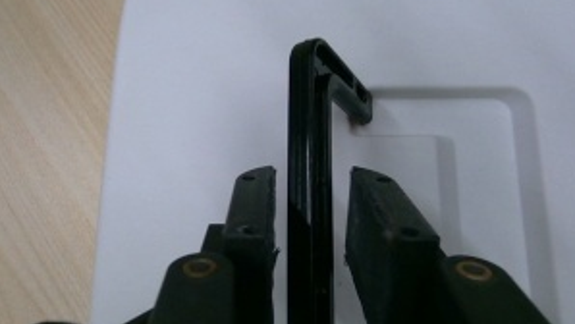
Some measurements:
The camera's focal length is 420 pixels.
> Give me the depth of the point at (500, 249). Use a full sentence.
The camera is separated from the point at (500, 249) by 13.6 cm.
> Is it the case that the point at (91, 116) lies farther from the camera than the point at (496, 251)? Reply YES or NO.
YES
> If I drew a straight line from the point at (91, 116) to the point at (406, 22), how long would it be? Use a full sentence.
The point at (91, 116) and the point at (406, 22) are 12.8 cm apart.
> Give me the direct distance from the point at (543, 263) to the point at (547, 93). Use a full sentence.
The 3D distance between the point at (543, 263) and the point at (547, 93) comes to 5.5 cm.
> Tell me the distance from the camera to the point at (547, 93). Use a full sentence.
The distance from the camera to the point at (547, 93) comes out to 14.0 cm.
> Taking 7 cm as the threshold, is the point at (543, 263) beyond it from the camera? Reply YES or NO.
YES
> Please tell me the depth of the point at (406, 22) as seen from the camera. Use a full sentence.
The point at (406, 22) lies at roughly 14.7 cm from the camera.
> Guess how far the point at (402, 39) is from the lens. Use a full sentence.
The camera sees the point at (402, 39) at a depth of 14.6 cm.
